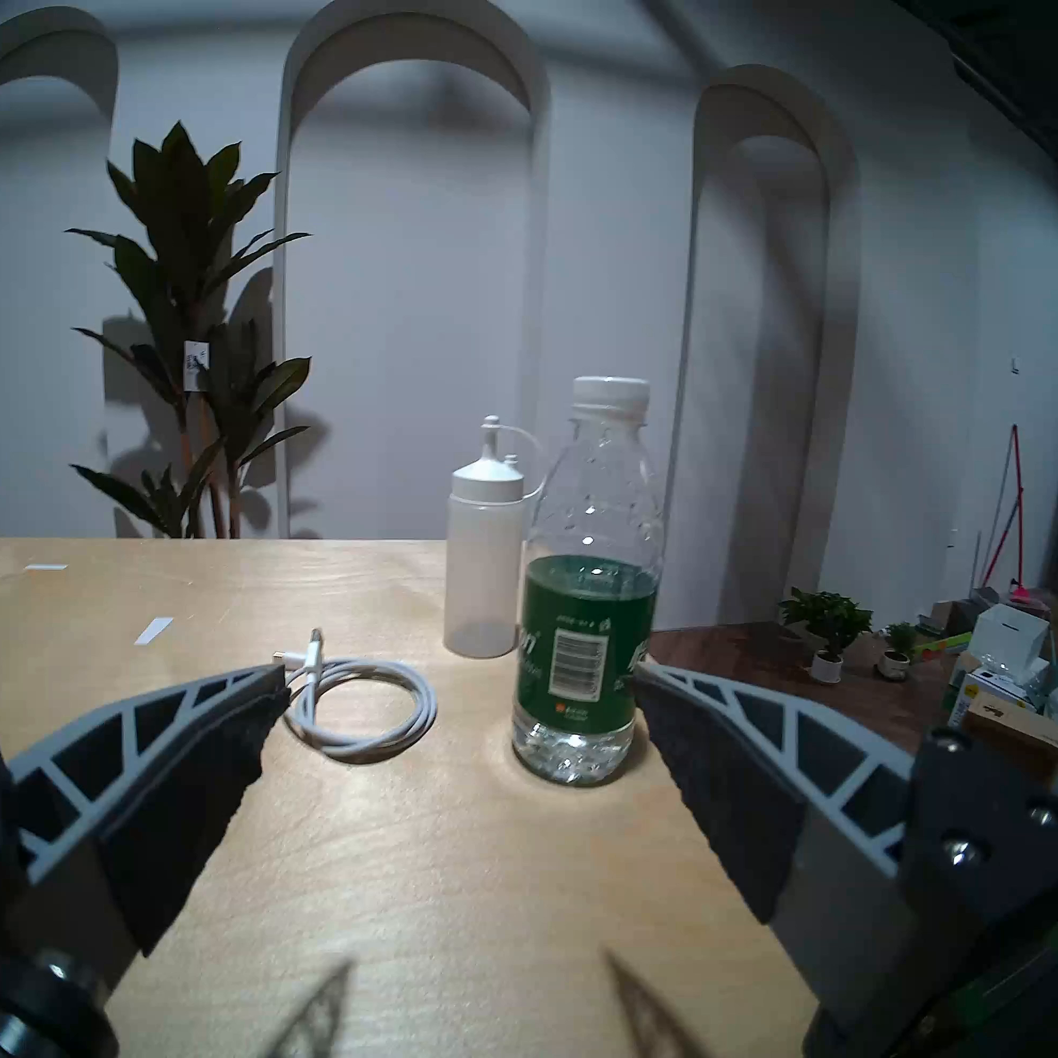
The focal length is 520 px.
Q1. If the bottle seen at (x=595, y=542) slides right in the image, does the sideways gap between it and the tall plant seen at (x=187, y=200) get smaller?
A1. No.

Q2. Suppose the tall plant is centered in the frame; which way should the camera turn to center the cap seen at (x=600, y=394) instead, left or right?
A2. Right.

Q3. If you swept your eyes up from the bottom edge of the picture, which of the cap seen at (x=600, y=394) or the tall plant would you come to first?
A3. The cap.

